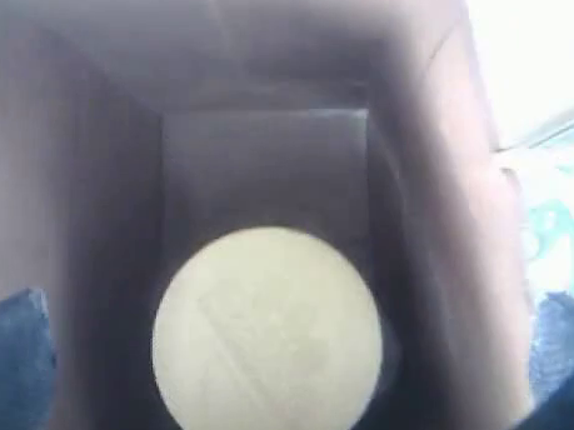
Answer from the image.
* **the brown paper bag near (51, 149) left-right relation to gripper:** left
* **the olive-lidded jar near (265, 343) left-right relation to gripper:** left
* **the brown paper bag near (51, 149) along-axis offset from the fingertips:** 14.1 centimetres
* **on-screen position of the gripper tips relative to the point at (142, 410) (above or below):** above
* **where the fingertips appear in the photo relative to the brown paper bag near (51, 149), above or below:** below
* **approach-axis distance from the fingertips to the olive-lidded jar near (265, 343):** 10.8 centimetres
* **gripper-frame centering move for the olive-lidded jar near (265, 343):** left: 1.0 centimetres, then down: 8.1 centimetres
